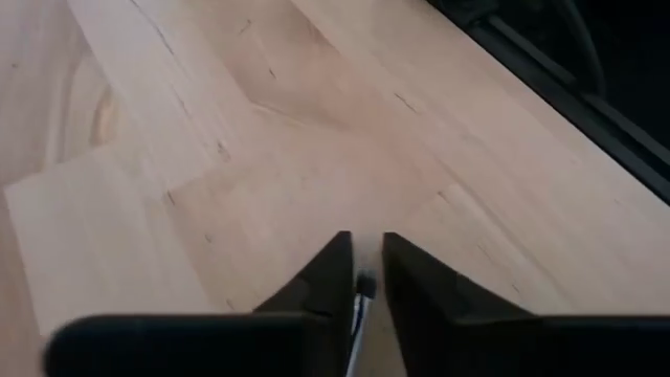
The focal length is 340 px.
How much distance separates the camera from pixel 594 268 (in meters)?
0.091

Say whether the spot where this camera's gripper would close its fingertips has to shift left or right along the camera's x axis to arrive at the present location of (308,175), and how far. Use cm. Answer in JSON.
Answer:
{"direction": "left", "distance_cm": 1.9}

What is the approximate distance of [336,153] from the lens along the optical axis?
107 millimetres

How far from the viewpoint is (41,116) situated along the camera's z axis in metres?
0.113

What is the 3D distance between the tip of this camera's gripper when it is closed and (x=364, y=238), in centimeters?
1.4

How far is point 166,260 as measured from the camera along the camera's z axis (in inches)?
3.73

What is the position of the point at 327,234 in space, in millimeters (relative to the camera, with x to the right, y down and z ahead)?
(-3, 12, 97)

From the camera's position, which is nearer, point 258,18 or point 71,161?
point 71,161

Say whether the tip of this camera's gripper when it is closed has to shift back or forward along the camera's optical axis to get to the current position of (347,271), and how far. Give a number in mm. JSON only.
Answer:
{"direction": "back", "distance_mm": 29}

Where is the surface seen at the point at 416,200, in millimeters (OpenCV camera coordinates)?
(23, 3, 100)

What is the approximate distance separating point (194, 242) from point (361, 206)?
0.049m

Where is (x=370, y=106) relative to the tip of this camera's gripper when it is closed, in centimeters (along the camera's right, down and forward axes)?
(0.1, -4.8, 0.4)

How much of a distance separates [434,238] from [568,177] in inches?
1.93

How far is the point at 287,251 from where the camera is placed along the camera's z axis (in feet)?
0.316

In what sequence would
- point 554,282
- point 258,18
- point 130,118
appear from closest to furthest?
point 554,282, point 130,118, point 258,18

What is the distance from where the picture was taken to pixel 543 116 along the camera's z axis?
0.365ft

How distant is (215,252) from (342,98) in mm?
64

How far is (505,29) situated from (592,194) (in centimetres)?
7.4

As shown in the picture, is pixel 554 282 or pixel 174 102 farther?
pixel 174 102

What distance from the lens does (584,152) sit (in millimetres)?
106

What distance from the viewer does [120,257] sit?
0.311 feet

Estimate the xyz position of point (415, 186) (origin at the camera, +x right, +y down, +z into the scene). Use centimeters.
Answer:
(2.3, -0.1, 10.2)

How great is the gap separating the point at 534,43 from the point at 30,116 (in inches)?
7.25

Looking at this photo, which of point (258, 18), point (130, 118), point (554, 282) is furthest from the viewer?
point (258, 18)

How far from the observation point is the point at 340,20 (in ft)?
0.448

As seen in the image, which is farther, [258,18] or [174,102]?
[258,18]

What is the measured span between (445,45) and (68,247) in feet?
0.469
